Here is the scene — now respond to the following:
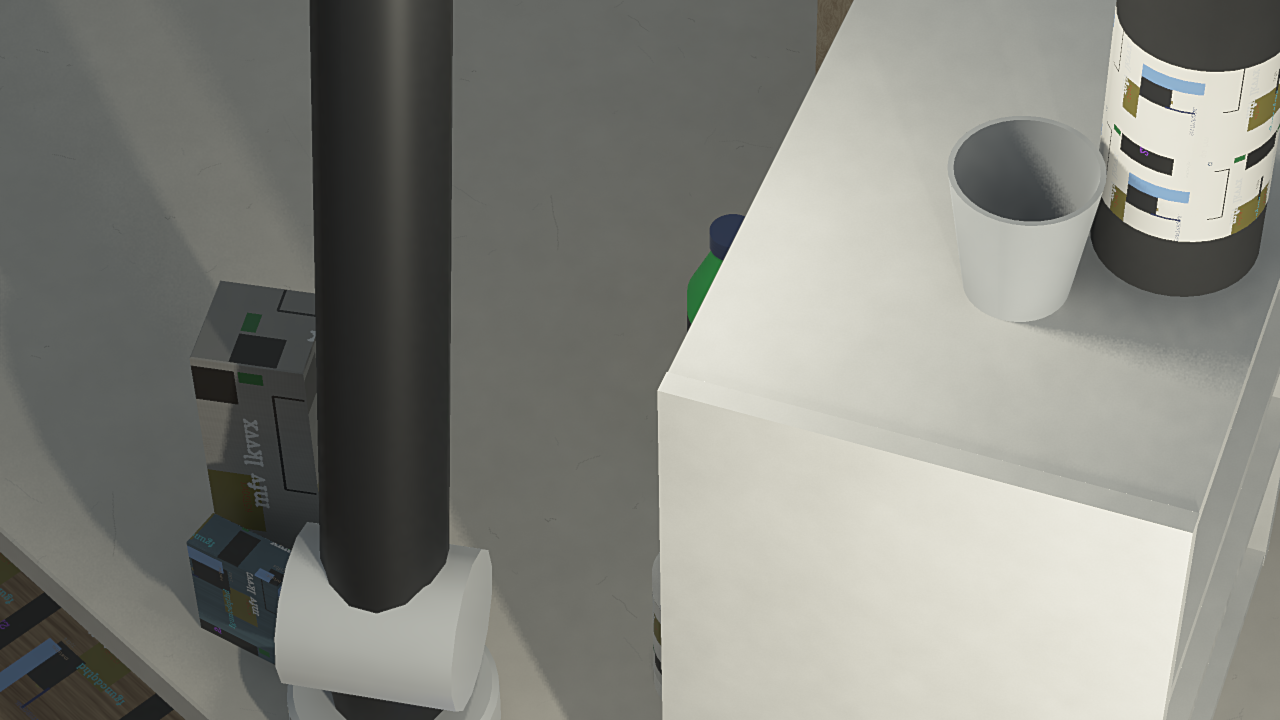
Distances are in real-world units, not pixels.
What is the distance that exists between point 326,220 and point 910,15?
1.125 feet

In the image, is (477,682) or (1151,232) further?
(477,682)

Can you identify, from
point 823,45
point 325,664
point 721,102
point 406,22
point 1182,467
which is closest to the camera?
point 1182,467

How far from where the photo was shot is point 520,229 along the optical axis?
7.956ft

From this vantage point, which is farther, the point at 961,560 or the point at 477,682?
the point at 477,682

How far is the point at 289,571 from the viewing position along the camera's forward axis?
2.02 metres

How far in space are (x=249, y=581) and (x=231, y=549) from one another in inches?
0.91

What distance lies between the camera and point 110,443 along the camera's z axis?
2293 millimetres

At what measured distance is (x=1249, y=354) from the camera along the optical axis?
5.668 ft

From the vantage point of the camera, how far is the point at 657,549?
7.294ft

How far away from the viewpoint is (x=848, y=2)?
2284 millimetres

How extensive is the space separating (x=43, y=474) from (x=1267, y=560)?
80.4cm

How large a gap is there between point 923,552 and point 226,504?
1.927ft

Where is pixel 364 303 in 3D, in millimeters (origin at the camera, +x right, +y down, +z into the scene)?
(-152, -31, 1891)

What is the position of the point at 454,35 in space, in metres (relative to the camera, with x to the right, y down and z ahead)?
(-0.139, -0.243, 2.566)

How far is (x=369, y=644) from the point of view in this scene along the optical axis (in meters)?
2.01

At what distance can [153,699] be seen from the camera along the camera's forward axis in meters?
3.32
